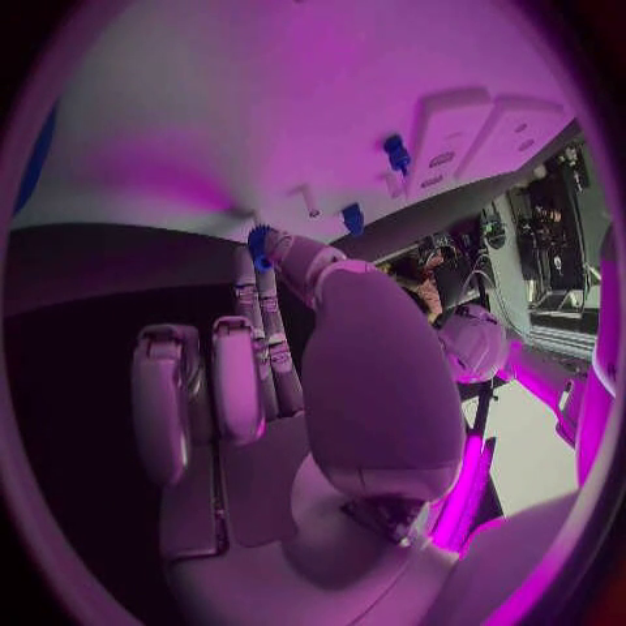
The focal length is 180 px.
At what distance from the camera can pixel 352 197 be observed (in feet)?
0.509

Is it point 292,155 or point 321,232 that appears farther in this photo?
point 321,232

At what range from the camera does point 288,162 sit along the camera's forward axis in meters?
0.090

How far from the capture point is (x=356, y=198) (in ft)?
0.522

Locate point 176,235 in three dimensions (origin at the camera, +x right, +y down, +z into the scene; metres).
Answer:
(-0.100, -0.047, 0.107)

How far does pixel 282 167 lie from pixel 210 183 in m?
0.043

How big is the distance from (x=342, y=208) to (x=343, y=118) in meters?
0.104

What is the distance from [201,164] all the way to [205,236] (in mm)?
71

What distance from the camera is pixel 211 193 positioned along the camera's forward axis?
8.8 centimetres

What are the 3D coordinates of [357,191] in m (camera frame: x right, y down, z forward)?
(0.047, -0.091, 0.146)

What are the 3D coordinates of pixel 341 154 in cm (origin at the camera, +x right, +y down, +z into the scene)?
(2.1, -8.2, 9.6)

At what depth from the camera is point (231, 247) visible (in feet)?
0.549

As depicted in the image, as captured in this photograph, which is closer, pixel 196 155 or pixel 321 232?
pixel 196 155

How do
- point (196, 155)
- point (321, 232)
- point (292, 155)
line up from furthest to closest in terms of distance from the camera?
1. point (321, 232)
2. point (292, 155)
3. point (196, 155)

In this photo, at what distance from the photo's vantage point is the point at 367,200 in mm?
168

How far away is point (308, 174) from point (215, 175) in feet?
0.198

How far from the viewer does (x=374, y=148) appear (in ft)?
0.309

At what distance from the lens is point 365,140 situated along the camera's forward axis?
8.7 centimetres

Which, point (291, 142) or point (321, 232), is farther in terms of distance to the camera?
point (321, 232)

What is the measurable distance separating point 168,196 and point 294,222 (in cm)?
11.7

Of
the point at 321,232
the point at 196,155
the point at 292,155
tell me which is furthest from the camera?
the point at 321,232

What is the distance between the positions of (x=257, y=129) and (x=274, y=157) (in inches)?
0.81

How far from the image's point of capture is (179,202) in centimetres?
8.0
